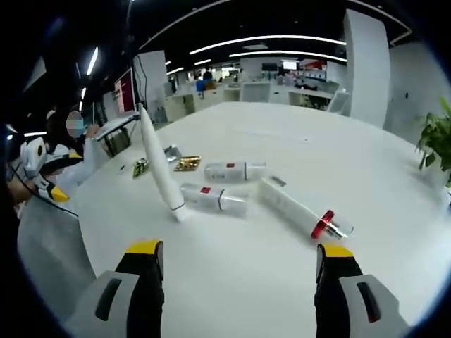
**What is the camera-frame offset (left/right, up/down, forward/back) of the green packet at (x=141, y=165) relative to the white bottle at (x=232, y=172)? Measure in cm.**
28.8 left, 2.7 up, 11.5 forward

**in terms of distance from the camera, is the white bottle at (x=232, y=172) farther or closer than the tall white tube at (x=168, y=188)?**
farther

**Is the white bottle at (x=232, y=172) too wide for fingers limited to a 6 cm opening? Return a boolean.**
false

